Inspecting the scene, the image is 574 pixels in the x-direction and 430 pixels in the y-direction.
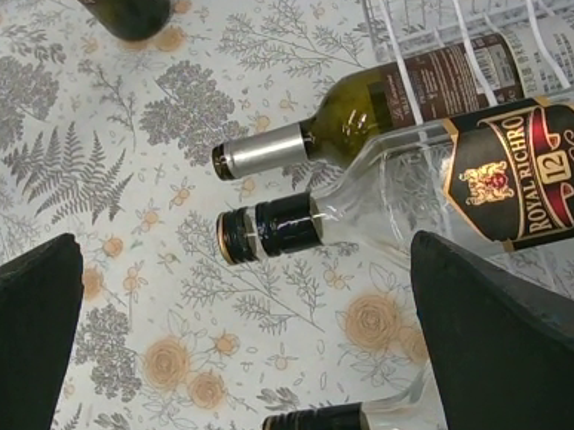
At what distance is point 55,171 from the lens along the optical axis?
56.0cm

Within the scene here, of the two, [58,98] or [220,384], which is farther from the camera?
[58,98]

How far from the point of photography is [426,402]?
25.2 centimetres

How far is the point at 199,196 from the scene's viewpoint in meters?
0.514

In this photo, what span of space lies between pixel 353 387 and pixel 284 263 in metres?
0.109

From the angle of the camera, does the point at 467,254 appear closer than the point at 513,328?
No

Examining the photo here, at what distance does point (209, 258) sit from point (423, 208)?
10.60 inches

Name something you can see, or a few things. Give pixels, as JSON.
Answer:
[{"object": "clear whisky bottle", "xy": [527, 168]}]

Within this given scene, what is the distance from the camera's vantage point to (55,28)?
610mm

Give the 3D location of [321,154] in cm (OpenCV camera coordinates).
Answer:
(2.4, -4.2, 41.0)

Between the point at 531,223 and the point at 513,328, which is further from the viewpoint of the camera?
the point at 531,223

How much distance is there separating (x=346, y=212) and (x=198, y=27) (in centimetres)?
35.4

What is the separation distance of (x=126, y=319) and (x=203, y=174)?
0.143 m

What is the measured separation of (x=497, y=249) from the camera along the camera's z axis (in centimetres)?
26.1

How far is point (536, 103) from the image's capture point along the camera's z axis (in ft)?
0.826

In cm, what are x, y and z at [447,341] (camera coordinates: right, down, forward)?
(3.4, 2.7, 12.8)

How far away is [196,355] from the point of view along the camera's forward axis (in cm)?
47.8

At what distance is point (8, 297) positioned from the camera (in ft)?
0.335
